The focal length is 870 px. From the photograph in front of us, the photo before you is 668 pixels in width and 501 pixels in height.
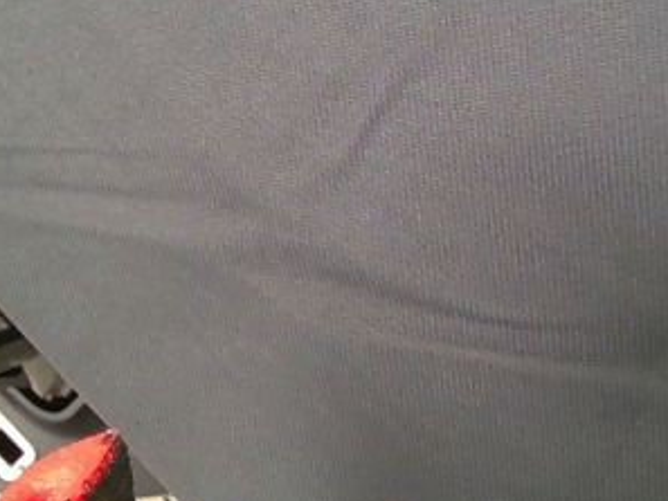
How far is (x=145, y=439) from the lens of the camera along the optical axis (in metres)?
0.20

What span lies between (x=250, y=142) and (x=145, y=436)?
0.07 metres

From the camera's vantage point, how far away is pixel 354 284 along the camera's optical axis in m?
0.18

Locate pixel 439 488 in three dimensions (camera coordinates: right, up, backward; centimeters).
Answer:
(2.2, -5.0, -18.1)

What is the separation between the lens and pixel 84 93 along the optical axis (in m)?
0.18

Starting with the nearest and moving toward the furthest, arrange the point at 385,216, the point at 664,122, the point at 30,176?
the point at 664,122, the point at 385,216, the point at 30,176

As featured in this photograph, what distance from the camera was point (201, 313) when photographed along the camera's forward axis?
7.43 inches

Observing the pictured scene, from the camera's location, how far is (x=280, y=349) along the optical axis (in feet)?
0.61

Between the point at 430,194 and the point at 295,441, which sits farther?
the point at 295,441

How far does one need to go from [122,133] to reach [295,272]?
0.05 metres

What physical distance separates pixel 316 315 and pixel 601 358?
0.190 ft

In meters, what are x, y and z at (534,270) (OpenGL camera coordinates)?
(0.039, -0.004, -0.165)

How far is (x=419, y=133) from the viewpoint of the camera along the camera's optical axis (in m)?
0.17

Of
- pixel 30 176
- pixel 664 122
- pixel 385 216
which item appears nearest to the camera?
pixel 664 122

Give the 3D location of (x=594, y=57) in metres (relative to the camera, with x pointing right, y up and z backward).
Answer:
(0.047, 0.035, -0.152)

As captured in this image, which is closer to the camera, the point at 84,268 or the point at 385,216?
the point at 385,216

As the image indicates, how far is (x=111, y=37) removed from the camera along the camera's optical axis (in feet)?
0.59

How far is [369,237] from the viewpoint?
0.17 meters

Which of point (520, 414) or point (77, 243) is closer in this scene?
point (520, 414)

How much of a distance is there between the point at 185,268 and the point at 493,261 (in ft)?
0.21

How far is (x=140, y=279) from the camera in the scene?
19.1 centimetres

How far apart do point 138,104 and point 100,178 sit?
1.9cm

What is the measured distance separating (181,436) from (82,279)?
0.04m
